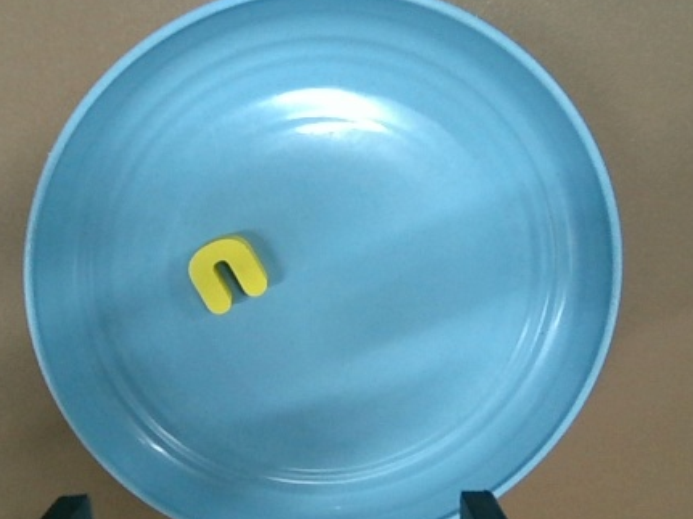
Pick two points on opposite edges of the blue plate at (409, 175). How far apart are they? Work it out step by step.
Actual size ≈ 19.4 cm
Opposite edges: (26, 267), (619, 267)
Size in the image = 619 - 26 = 593 px
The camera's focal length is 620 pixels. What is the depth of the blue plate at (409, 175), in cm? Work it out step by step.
Distance from the camera = focal length × actual size / size in the image = 620 × 19.4 / 593 = 20.3 cm
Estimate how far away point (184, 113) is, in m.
0.204
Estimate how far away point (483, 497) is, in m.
0.141
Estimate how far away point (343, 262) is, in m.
0.225
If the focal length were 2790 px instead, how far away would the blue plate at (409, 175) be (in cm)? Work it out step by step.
Distance from the camera = focal length × actual size / size in the image = 2790 × 19.4 / 593 = 91.3 cm
